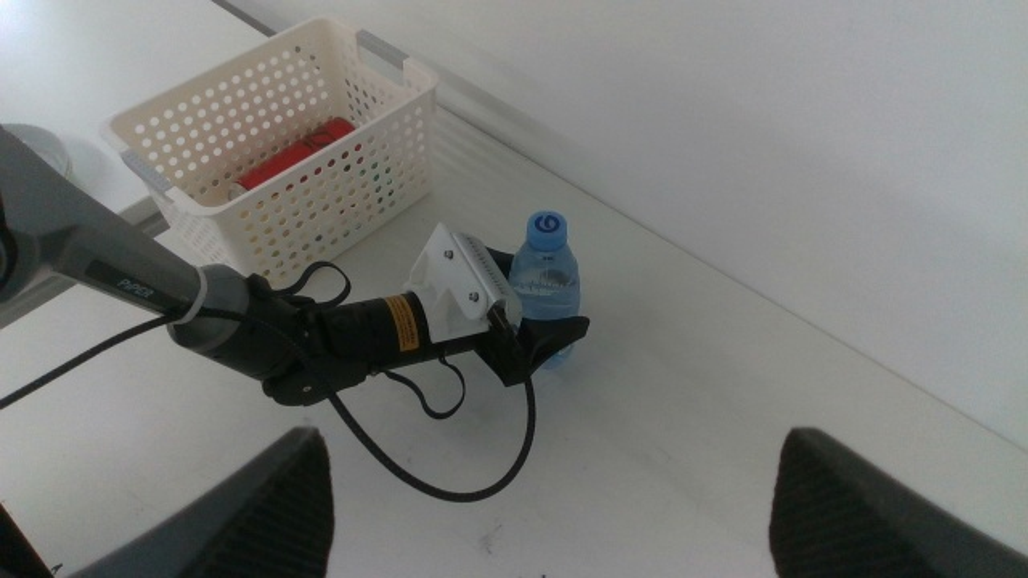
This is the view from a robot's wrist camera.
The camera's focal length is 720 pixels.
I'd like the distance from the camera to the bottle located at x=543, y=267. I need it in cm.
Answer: 56.9 centimetres
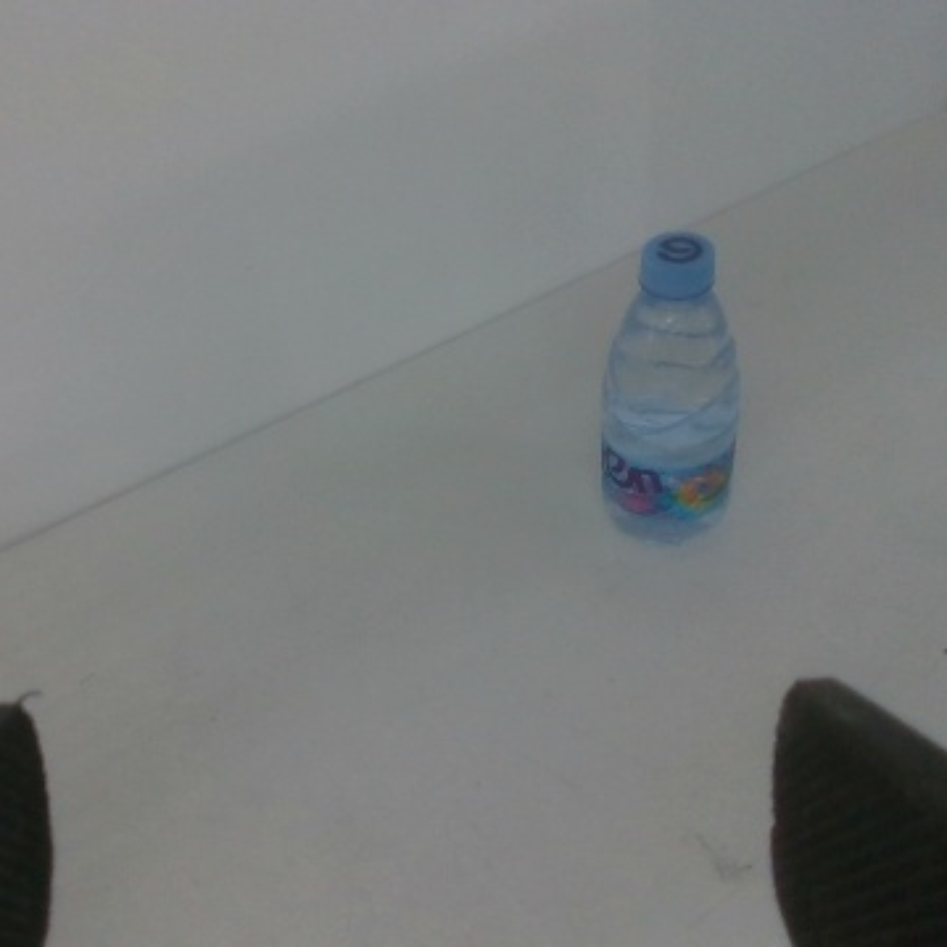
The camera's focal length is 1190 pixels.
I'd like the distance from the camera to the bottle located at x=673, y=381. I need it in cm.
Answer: 53.4 centimetres
